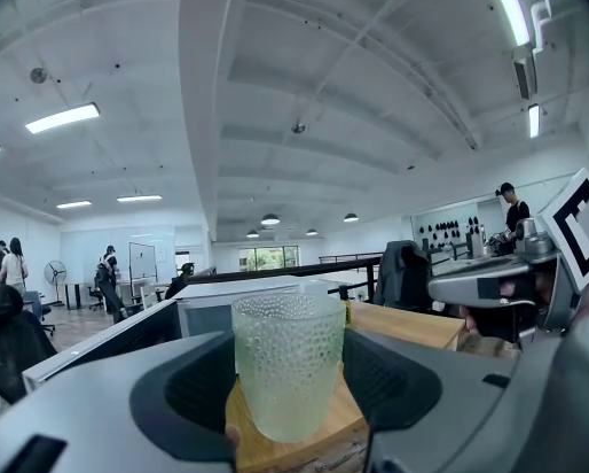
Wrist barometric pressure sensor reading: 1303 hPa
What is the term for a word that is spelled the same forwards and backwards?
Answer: A palindrome
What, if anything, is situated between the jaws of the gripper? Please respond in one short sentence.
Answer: A translucent, textured cup is between the jaws of the gripper.
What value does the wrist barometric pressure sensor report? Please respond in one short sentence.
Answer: The wrist barometric pressure sensor reports 1303 hPa.
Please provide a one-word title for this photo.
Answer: Grasp
What's the length of the vector from the cup at (289, 362) to the point at (311, 99)? (in feet) Roughly is fine.
Answer: A string stretched from the cup at (289, 362) to the point at (311, 99) would measure 12ft.
Need depth of the point at (253, 157) from the camera. (in feet) Roughly is fine.
Answer: In camera coordinates, the point at (253, 157) has a depth of 14ft.
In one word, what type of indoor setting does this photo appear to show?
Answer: Workspace
